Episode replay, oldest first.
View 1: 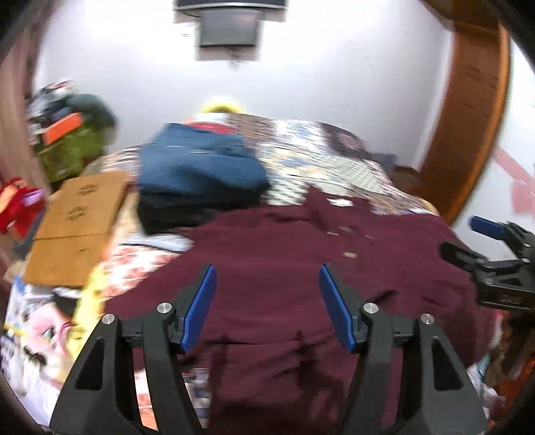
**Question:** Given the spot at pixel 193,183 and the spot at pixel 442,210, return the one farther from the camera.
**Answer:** spot at pixel 442,210

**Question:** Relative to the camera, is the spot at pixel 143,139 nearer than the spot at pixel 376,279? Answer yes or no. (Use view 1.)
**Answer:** No

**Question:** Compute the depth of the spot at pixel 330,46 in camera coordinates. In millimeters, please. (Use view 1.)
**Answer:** 1053

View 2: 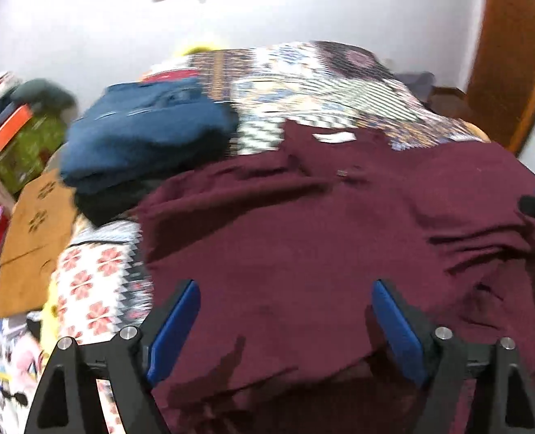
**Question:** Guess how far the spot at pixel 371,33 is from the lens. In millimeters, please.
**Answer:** 1186

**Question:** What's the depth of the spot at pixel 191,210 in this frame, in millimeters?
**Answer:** 243

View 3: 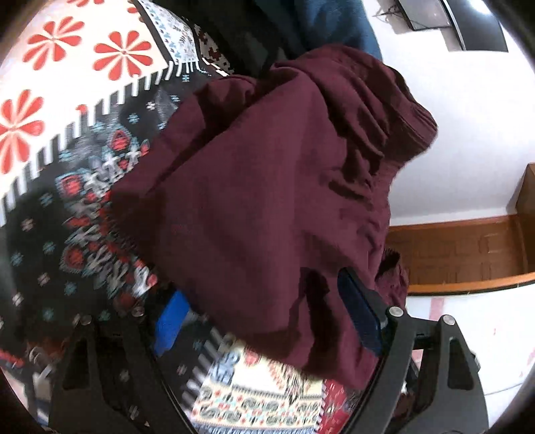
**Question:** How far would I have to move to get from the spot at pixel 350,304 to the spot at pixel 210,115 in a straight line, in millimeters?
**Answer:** 134

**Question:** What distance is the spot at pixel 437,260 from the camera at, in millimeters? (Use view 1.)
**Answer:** 286

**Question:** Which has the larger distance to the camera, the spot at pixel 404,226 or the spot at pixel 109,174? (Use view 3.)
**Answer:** spot at pixel 404,226

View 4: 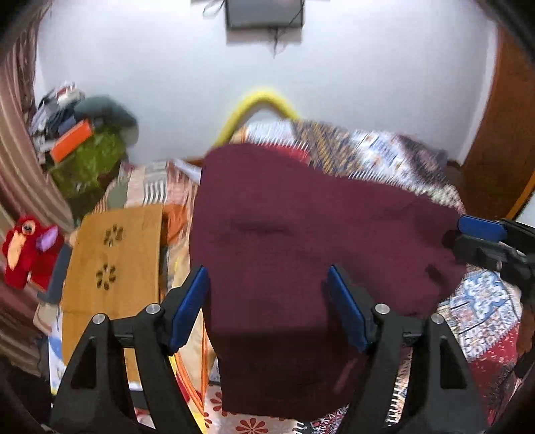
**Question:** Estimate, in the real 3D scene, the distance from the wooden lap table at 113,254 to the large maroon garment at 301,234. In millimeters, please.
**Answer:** 530

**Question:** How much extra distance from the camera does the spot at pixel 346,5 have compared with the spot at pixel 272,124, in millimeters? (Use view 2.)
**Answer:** 631

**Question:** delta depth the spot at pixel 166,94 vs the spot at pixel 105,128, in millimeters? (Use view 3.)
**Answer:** 27

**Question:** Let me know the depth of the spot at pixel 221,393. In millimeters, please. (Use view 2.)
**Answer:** 132

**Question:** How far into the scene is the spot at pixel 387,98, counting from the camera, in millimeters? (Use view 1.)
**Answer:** 1374

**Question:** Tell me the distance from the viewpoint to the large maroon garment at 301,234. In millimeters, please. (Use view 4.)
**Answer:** 166

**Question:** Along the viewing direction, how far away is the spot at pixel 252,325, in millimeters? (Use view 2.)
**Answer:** 174

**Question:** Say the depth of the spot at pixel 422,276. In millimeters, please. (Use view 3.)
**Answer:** 1489

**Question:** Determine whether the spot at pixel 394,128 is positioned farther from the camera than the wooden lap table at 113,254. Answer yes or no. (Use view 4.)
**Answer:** Yes

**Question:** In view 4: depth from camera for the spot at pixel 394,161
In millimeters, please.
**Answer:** 515

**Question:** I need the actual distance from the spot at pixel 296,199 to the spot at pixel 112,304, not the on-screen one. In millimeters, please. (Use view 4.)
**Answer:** 480

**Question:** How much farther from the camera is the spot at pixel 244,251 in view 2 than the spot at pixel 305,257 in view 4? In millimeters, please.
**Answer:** 83

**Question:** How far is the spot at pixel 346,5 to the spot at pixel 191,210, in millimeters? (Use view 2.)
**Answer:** 1563

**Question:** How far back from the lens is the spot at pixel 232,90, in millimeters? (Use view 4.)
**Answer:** 1039

